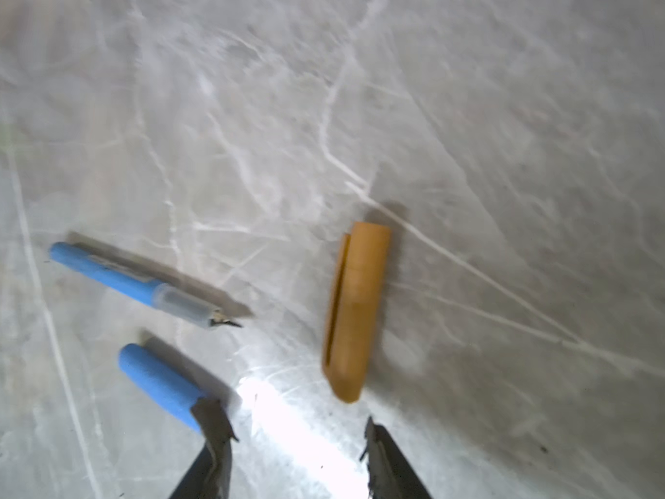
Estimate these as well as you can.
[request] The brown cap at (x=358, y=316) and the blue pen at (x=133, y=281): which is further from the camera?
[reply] the blue pen
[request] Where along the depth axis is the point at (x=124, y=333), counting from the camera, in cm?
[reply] ~15.6 centimeters
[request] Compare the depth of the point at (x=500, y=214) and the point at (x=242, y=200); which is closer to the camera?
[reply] the point at (x=500, y=214)
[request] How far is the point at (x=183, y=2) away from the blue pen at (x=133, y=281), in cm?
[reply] ~12.3 centimeters
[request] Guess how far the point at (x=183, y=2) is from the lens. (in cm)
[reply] ~14.7 centimeters
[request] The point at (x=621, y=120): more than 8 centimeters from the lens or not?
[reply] yes
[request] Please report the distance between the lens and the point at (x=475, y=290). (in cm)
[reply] ~11.2 centimeters
